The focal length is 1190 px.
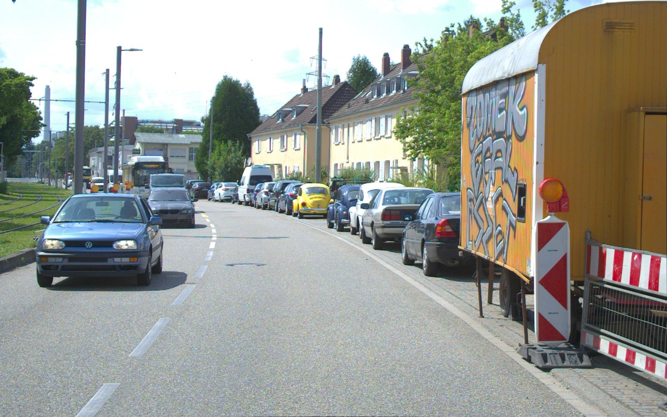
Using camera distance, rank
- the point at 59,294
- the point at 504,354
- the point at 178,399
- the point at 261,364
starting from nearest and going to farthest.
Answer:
the point at 178,399
the point at 261,364
the point at 504,354
the point at 59,294

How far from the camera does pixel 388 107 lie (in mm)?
78464

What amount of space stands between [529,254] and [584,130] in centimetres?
125

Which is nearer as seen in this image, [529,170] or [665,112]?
[665,112]

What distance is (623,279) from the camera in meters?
9.61

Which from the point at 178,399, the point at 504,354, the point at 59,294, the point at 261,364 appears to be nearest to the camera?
the point at 178,399

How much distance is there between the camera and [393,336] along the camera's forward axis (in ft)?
38.9

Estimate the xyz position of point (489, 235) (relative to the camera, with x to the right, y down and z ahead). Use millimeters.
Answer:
(1715, 330, 12890)

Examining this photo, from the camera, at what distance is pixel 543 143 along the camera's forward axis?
33.7 feet

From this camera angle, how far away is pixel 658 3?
1018 cm

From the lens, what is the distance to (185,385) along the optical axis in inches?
353

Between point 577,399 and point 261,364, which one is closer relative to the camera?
point 577,399

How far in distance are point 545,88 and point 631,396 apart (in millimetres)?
2935

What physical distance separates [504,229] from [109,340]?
4.04 m

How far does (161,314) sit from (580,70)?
234 inches

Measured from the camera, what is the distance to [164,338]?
1167 cm

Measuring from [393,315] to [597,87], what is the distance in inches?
178

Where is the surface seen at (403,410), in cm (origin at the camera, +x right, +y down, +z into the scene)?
(50, 141, 816)

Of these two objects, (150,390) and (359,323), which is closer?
(150,390)

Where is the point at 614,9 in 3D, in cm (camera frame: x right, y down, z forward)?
(242, -165, 1015)

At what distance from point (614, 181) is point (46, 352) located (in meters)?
5.21

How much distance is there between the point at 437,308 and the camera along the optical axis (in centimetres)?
1445

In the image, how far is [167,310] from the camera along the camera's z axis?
1427 cm
